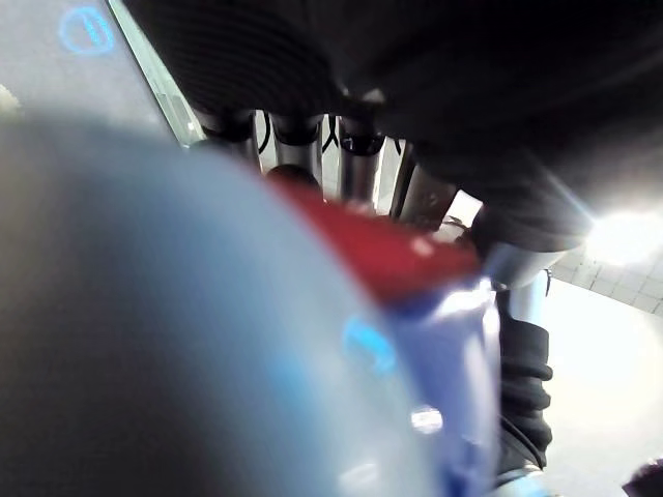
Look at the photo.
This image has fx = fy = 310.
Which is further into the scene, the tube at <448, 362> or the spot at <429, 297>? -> The spot at <429, 297>
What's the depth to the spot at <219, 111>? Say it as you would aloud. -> Three inches
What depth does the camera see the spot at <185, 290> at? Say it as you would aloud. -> Two inches
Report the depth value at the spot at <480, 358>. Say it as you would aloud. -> Four inches
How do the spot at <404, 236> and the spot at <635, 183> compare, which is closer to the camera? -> The spot at <635, 183>
